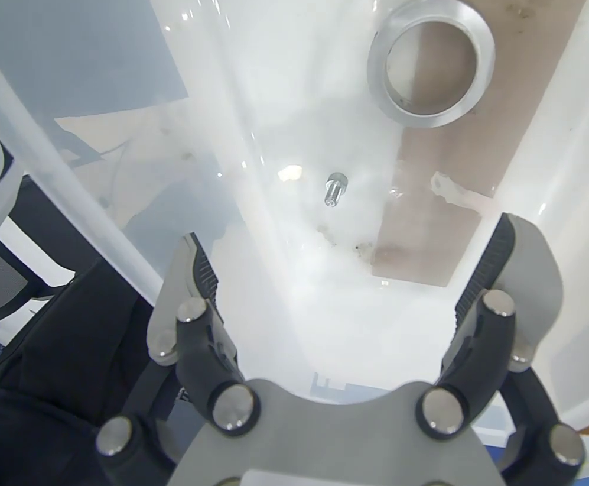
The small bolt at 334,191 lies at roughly one hundred seventy-six millimetres from the camera.
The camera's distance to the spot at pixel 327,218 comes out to two hundred one millimetres.
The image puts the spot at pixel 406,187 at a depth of one hundred sixty-two millimetres.
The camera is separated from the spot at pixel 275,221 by two hundred eighteen millimetres.
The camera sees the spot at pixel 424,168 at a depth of one hundred fifty millimetres.
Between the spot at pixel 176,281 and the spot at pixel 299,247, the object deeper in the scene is the spot at pixel 299,247.
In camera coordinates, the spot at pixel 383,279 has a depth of two hundred thirty-eight millimetres.
